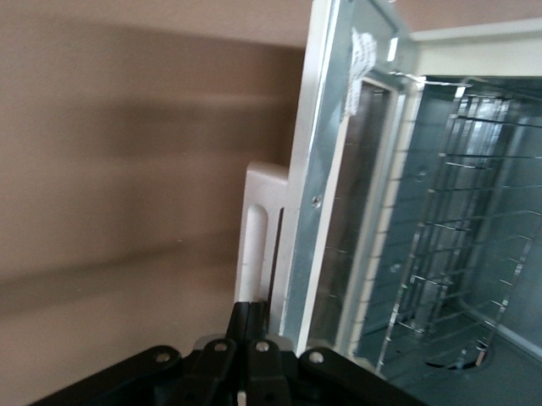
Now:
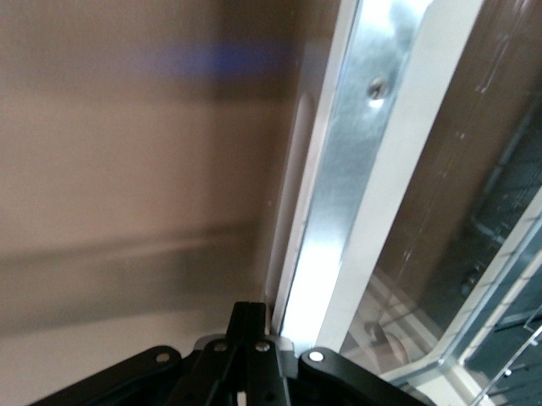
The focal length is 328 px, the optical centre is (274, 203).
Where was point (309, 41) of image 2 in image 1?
[196, 153]
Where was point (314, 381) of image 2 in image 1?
on the gripper
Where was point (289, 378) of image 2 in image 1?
on the gripper
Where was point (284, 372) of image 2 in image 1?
on the gripper
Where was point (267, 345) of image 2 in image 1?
on the gripper
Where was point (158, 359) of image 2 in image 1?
on the gripper
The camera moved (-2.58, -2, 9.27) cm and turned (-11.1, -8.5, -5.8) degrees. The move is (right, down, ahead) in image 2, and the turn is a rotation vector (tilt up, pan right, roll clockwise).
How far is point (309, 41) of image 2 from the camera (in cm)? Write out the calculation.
In image 1: (196, 153)
Lens distortion: small
Without the rotation = (196, 153) rotated by (11.1, 8.5, 5.8) degrees = (252, 82)
Parallax in x = 252 − 309 = -57 px
Pixels from centre = 252 − 274 = -22 px
Depth = (focal length × move right − pixels from centre × move ahead) / parallax = (328 × (-2.58) − (-22) × 9.27) / (-57) = (-846.24 − (-203.94)) / (-57) = -642.3 / (-57) = 11.3 cm
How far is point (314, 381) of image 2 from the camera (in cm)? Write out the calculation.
In image 1: it moves with the camera, so can't triangulate
Depth by eye ≈ 9.7 cm
